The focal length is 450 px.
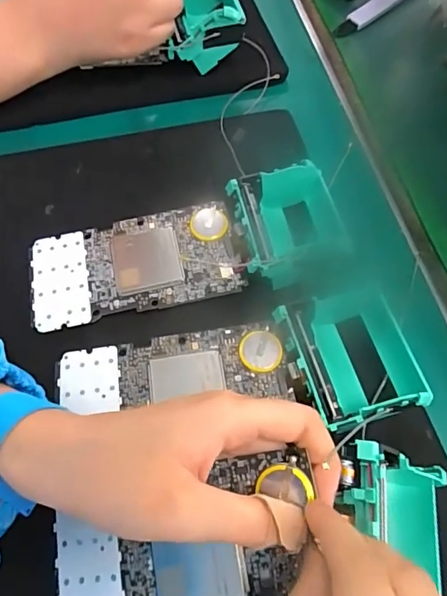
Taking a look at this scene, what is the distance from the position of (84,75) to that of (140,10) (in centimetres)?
7.6

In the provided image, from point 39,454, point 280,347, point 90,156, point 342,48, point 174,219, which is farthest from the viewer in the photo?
point 342,48

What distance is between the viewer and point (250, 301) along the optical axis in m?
0.272

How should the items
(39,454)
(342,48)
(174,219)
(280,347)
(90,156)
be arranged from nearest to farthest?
(39,454) < (280,347) < (174,219) < (90,156) < (342,48)

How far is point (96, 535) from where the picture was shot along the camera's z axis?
0.216 metres

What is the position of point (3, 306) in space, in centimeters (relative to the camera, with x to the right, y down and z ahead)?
(-14.1, 0.5, 28.1)

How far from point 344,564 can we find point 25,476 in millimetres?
121

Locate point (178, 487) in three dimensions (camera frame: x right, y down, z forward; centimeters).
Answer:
(-1.7, 6.9, 16.9)

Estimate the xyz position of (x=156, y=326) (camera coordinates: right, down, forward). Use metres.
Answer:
(-0.041, 0.017, 0.266)

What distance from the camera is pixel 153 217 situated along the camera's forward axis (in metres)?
0.294

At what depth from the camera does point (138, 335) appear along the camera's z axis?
264 mm

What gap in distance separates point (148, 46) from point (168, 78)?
3.7cm

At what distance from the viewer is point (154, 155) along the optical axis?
330 mm

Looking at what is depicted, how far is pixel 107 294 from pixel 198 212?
7.9 cm

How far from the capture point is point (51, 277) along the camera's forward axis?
27.8cm

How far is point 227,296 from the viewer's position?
0.272m

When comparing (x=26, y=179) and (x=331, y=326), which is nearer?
(x=331, y=326)

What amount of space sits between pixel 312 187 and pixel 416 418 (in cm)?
15.5

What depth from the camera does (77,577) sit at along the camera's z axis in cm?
21.7

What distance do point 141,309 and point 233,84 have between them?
218 mm

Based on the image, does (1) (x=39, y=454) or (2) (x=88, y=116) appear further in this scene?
(2) (x=88, y=116)

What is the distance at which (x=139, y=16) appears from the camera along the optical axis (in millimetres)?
304

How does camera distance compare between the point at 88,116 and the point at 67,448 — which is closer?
the point at 67,448
